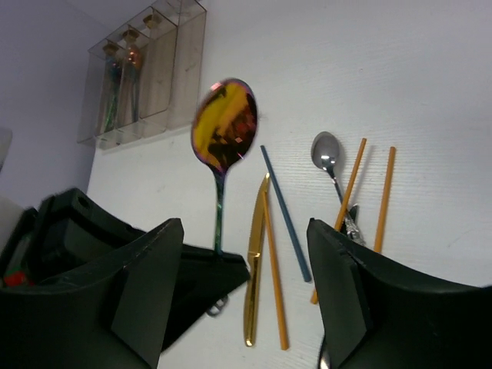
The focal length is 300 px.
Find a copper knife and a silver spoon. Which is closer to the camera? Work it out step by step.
Copper knife: at (255, 250), depth ≈ 38.9 cm
Silver spoon: at (325, 149), depth ≈ 34.8 cm
Compare the depths: 34.8 < 38.9
Closer to the camera: silver spoon
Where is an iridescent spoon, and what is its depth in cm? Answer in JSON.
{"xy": [226, 119], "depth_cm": 14.8}
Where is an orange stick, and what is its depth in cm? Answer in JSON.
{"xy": [363, 142], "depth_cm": 31.8}
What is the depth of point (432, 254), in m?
0.275
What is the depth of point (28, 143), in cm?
63.5
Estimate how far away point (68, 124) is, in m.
0.694
